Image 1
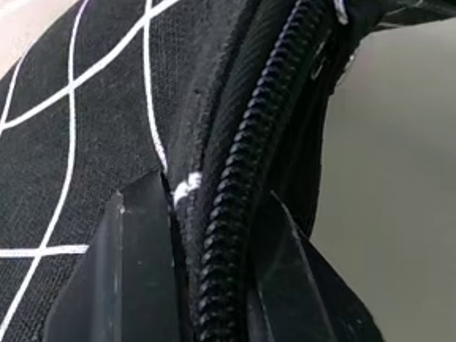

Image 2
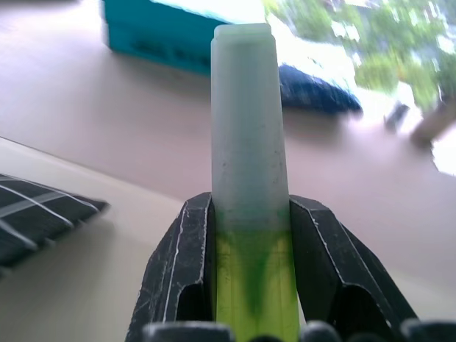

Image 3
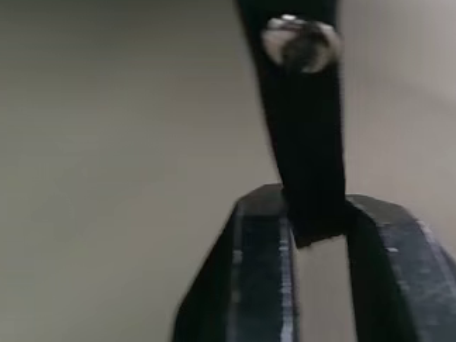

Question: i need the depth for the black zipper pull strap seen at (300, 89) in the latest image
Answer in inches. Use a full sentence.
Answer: The distance from the camera to the black zipper pull strap seen at (300, 89) in the latest image is 2.8 in.

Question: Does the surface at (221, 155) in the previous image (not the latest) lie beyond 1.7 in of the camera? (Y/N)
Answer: Y.

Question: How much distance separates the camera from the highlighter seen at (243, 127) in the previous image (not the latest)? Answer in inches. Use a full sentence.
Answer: Along the camera's viewing axis, the highlighter seen at (243, 127) in the previous image (not the latest) is 3.5 in out.

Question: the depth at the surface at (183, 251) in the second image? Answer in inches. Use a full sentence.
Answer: Along the camera's viewing axis, the surface at (183, 251) in the second image is 2.5 in out.

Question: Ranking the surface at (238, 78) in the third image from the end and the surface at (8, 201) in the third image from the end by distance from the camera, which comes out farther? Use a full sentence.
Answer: Seen from the camera, of the surface at (238, 78) in the third image from the end and the surface at (8, 201) in the third image from the end the further one is the surface at (8, 201) in the third image from the end.

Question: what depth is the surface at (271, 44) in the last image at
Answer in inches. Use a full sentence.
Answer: The image puts the surface at (271, 44) in the last image at a depth of 2.7 in.

